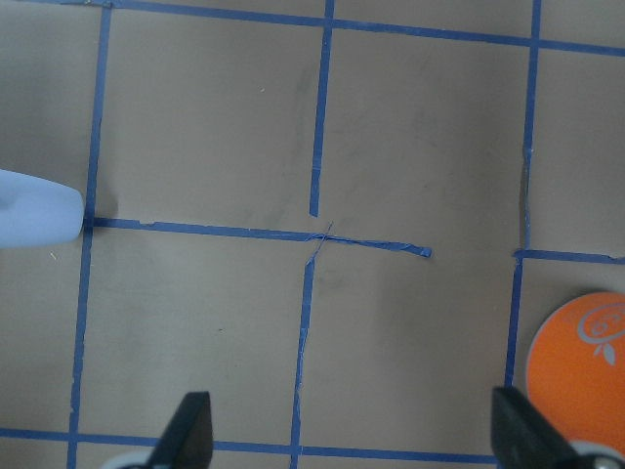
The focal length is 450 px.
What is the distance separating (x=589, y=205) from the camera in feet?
1.691

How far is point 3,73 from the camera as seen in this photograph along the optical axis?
0.487m

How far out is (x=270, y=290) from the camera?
0.501 metres

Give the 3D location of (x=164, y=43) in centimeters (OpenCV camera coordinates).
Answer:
(-16.3, -21.0, 49.3)

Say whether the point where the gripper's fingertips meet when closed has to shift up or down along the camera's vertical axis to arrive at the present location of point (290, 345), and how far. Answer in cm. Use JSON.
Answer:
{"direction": "down", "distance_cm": 6.3}

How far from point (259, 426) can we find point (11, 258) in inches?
12.86

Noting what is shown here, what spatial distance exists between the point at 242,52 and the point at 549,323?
1.471 ft

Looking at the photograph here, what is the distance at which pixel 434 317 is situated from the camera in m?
0.509

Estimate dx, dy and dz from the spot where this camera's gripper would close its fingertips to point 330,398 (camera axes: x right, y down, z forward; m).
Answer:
(0.006, 0.123, 0.345)

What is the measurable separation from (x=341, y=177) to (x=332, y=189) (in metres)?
0.016

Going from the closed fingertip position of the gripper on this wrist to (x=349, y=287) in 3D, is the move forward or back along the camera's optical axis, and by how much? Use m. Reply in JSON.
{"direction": "forward", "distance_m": 0.344}

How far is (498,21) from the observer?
50.8 centimetres

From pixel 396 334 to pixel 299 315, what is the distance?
112 mm

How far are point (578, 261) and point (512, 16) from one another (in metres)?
0.288

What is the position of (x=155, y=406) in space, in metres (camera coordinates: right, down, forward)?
(-0.174, 0.188, 0.497)

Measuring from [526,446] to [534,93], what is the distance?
0.487 meters

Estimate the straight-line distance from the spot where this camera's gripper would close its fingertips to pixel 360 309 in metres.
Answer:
0.348

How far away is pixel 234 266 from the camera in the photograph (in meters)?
0.499

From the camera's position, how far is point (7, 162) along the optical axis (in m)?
0.488

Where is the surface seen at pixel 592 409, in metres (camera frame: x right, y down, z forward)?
(0.251, 0.156, 0.405)

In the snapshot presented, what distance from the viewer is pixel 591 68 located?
513 mm

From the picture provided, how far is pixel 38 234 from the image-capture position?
0.437 metres
